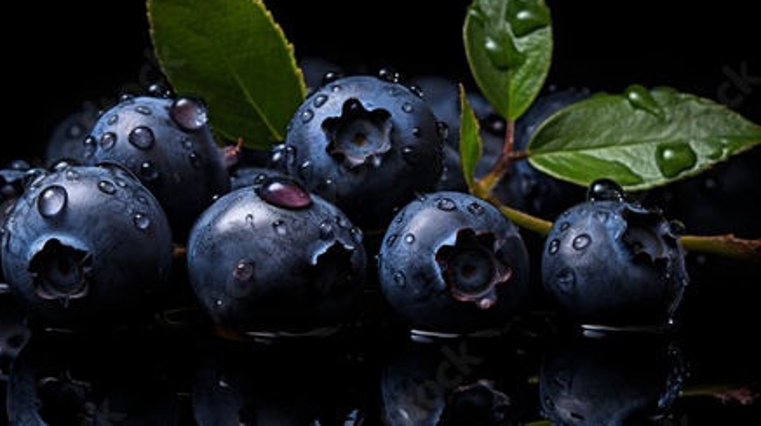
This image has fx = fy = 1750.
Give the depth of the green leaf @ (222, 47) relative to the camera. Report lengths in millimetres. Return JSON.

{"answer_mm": 180}

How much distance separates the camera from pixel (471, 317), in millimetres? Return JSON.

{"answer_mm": 159}

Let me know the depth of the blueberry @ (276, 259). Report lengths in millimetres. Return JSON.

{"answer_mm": 153}

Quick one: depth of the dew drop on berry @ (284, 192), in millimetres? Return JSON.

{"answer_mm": 157}

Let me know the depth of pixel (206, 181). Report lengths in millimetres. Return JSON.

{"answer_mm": 168}

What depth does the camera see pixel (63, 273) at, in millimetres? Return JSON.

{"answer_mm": 158}

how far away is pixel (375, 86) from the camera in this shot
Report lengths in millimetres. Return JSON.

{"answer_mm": 170}

